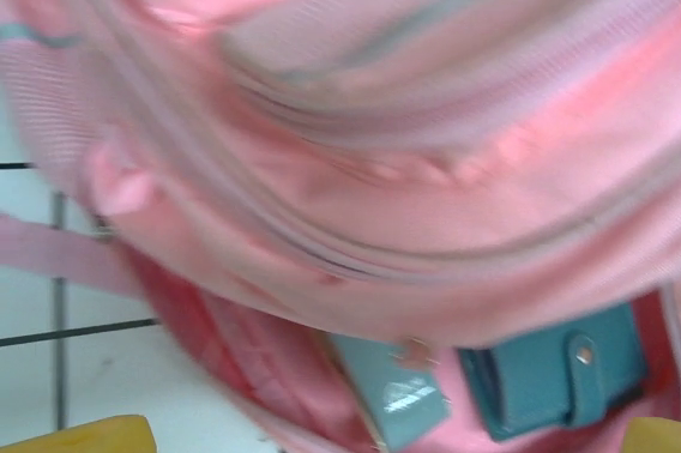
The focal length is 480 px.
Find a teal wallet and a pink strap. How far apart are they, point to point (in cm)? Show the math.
Teal wallet: pixel (564, 374), depth ~ 25.3 cm
Pink strap: pixel (38, 248), depth ~ 24.7 cm
Difference across the image ~ 28.6 cm
Depth difference = 25.3 - 24.7 = 0.6 cm
Straight-line distance = sqrt(difference across the image**2 + depth difference**2) = sqrt(28.6**2 + 0.6**2) = 28.6 cm
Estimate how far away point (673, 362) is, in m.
0.26
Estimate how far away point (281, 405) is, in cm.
23.4
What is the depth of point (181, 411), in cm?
23.8
